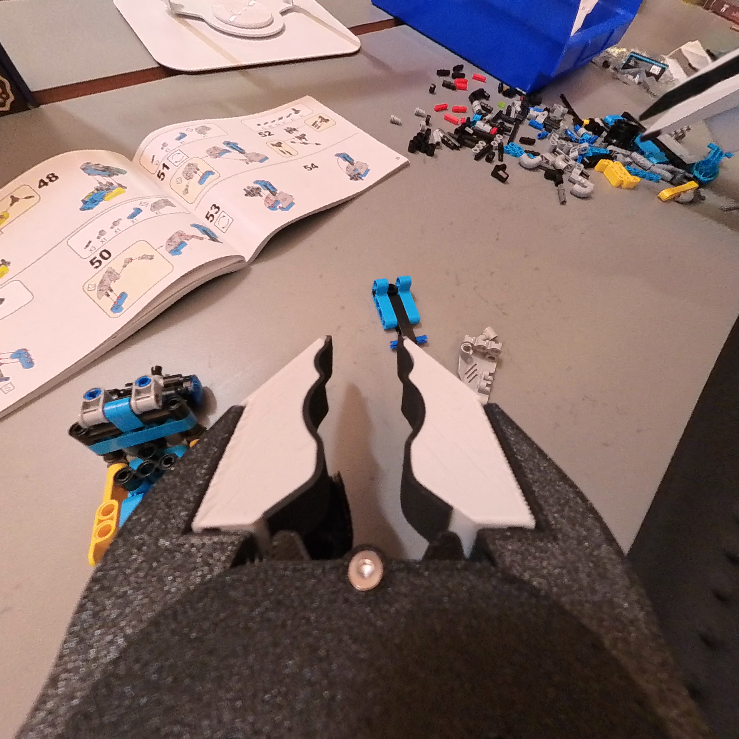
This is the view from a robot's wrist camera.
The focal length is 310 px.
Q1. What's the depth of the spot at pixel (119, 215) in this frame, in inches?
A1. 7.3

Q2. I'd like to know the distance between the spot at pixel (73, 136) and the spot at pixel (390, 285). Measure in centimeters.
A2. 26.8

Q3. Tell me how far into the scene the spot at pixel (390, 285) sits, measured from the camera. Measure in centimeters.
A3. 20.6

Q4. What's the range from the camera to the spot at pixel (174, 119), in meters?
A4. 0.261

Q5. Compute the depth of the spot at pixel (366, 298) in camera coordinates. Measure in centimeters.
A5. 21.0

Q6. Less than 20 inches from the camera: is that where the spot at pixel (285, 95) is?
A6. yes

